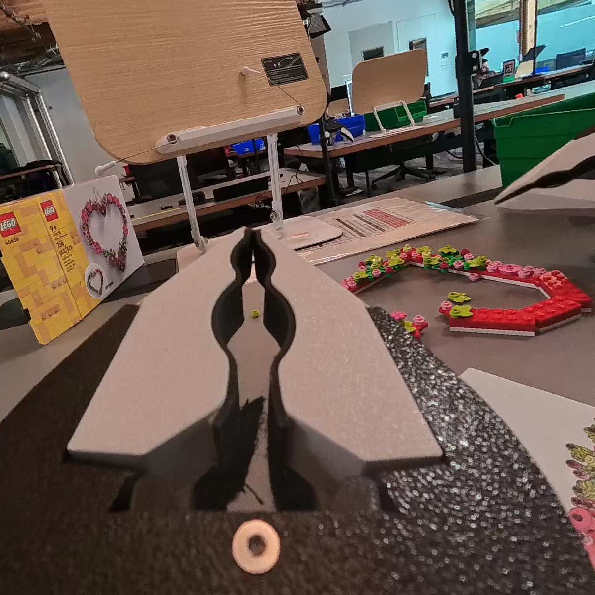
Question: does the camera sit more than 20 inches from the spot at (559, 155)
Answer: No.

Question: closer to camera: the spot at (156, 121) or the spot at (466, 88)?
Answer: The spot at (156, 121) is closest.

Question: At what distance from the camera does the spot at (405, 289) appear, in inches?
Answer: 14.3 inches from the camera.

Question: what is distance of the spot at (570, 152) to the camera
(in inches)
Answer: It's about 12.1 inches away.

Question: Between the spot at (570, 152) and the spot at (294, 236), what's the distance, in inches?
Answer: 12.5 inches or so.

Question: What's the straight distance from the spot at (466, 88) over to the spot at (405, 289), in inches?
Answer: Roughly 21.0 inches.

